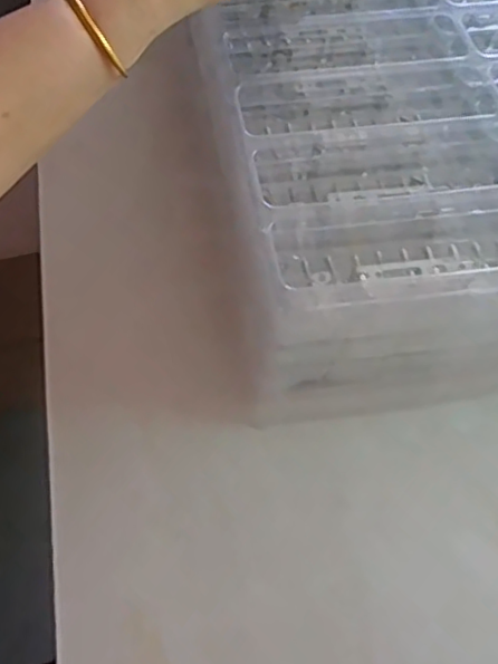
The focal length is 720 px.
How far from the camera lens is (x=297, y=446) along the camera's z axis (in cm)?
52.1

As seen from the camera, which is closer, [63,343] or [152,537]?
[152,537]

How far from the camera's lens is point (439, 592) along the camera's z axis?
1.609 feet

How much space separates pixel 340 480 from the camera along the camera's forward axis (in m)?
0.513

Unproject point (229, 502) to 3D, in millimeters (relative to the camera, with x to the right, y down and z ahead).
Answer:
(-15, 105, 502)

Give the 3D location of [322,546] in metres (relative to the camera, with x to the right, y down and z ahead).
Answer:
(0.042, 0.126, 0.495)

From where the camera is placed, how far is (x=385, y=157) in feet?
1.537

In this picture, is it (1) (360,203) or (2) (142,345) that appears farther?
(2) (142,345)

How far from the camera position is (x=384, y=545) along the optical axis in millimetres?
498

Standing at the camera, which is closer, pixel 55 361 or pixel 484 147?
pixel 484 147

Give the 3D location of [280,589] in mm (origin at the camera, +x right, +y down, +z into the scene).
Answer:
(16, 147, 481)

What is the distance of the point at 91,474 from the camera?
503 millimetres

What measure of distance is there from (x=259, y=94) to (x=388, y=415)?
0.783ft

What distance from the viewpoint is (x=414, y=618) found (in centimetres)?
48.3

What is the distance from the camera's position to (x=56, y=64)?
0.366 m

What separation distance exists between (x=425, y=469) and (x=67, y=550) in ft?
0.775

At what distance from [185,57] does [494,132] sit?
31.7cm

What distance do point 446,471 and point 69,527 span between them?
24.6 cm

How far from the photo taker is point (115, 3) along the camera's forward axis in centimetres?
37.4

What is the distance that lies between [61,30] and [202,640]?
0.360m

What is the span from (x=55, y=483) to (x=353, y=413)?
0.206 meters
